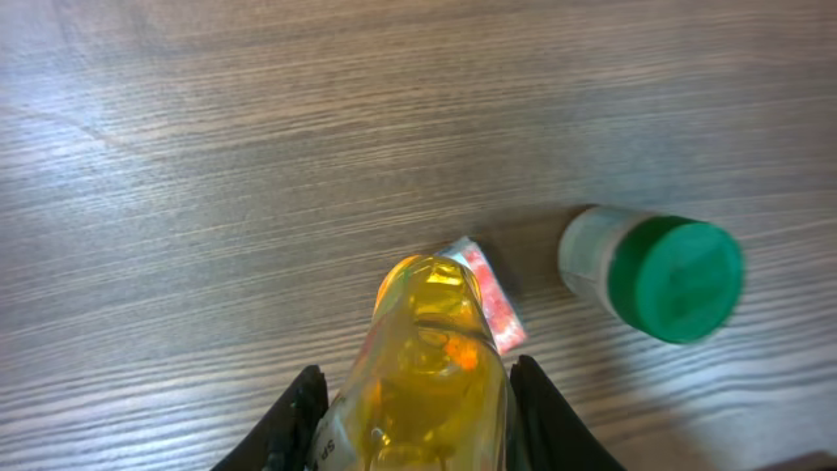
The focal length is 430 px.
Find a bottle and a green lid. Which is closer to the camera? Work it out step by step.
Bottle: pixel (413, 419), depth ≈ 7.4 cm
Green lid: pixel (675, 279), depth ≈ 21.1 cm
Depths: 7.4 < 21.1
Closer to the camera: bottle
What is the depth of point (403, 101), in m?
0.259
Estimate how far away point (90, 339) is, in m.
0.251
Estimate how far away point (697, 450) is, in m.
0.343
